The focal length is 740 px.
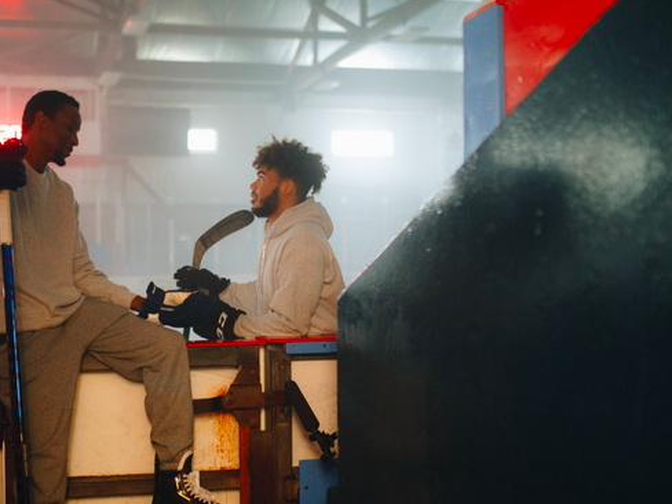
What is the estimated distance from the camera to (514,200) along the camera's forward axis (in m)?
1.10

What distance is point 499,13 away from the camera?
2998 mm

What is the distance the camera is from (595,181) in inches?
36.9

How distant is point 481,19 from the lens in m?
3.09

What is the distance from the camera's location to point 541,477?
3.34 feet

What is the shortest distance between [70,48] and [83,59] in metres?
0.37

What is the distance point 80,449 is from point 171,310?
0.77m

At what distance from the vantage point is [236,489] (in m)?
2.63

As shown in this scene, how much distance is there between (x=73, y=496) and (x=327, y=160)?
14.7 m

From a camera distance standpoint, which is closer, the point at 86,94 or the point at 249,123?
the point at 86,94

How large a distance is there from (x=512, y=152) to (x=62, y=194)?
6.84ft

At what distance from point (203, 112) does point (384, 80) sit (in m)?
3.71

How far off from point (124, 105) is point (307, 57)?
3636mm

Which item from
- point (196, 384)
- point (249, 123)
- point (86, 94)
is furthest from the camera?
point (249, 123)

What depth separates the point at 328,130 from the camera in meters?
16.2

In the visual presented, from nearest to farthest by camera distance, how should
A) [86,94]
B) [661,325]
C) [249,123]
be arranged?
[661,325] → [86,94] → [249,123]

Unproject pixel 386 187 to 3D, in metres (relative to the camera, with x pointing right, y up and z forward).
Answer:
(1.09, 1.42, 16.68)

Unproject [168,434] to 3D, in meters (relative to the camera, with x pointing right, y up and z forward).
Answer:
(-0.57, -0.62, 2.44)

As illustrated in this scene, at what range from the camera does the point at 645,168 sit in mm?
866

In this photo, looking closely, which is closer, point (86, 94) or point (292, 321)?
point (292, 321)

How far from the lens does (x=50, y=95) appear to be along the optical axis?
2741mm

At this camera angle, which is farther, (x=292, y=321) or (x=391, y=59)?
(x=391, y=59)

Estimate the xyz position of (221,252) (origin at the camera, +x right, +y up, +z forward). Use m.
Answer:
(-2.28, -0.01, 14.45)
